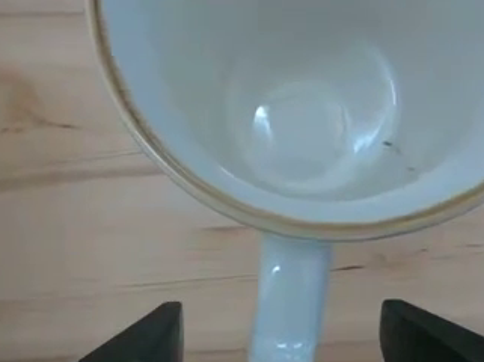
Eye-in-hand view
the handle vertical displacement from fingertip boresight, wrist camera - Up: 0.3 cm
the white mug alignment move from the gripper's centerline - Right: 3.9 cm; up: 3.8 cm
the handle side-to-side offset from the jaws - Right: 0.1 cm
